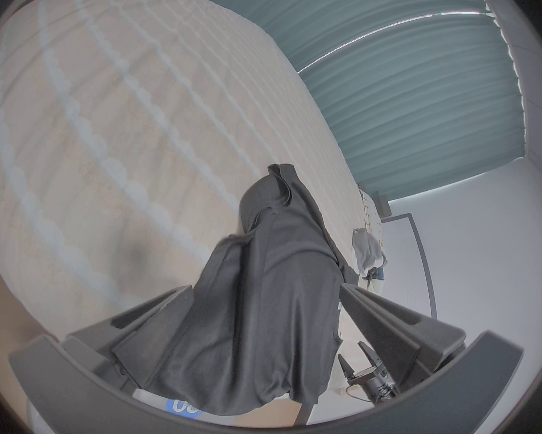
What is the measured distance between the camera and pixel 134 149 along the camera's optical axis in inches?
4.46

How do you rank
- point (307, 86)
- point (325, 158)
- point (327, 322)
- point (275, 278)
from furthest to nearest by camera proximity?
point (307, 86) → point (325, 158) → point (327, 322) → point (275, 278)

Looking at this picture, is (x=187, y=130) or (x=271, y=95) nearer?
(x=187, y=130)

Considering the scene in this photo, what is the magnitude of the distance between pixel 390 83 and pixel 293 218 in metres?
1.621

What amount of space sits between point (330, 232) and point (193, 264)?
1.309 feet

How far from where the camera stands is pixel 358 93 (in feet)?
3.528

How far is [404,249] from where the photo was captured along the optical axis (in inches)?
46.01

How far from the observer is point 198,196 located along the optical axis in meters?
0.162

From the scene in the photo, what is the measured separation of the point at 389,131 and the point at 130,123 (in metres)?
1.821

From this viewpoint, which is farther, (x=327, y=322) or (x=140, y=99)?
(x=327, y=322)

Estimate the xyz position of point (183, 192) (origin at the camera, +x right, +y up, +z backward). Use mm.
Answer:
(-90, 24, -149)

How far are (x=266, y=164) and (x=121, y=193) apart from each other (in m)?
0.226

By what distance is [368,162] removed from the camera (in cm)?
149.7

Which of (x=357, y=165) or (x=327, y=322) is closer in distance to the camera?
(x=327, y=322)

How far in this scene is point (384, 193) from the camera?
5.586ft

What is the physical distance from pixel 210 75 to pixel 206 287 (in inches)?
12.68

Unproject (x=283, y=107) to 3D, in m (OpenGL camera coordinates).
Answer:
(0.041, 0.328, -0.420)

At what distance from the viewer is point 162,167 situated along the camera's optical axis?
135 millimetres

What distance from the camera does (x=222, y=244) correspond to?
16.9 cm

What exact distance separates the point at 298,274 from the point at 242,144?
0.238 meters

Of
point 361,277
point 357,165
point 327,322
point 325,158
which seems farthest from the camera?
point 357,165

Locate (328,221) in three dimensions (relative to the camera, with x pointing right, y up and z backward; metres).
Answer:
(0.176, -0.013, -0.471)

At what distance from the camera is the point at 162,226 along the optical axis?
0.418 feet
